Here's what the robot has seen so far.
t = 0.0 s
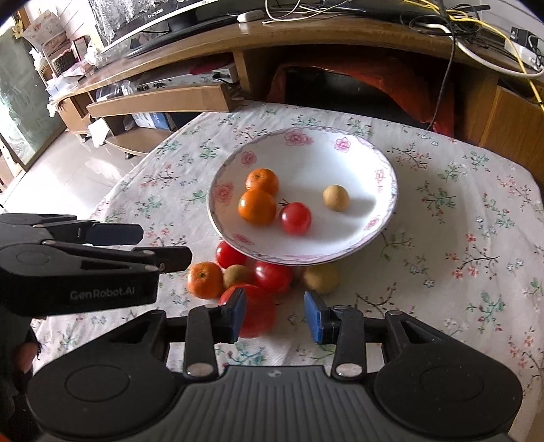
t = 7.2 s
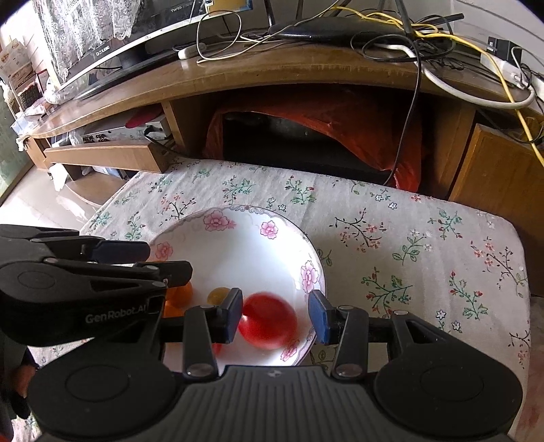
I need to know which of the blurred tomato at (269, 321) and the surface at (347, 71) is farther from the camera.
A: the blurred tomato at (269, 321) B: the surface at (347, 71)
B
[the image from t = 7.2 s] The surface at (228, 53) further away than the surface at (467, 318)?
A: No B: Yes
B
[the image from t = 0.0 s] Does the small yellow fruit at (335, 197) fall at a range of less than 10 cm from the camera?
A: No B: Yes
A
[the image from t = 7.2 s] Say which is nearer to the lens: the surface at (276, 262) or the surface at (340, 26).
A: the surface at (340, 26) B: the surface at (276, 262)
B
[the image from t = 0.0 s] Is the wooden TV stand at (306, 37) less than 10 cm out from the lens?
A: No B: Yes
A
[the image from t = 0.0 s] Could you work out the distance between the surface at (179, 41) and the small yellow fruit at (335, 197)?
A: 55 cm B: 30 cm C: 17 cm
A
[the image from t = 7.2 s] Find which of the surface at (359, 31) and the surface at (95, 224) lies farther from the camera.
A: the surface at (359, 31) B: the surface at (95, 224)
B
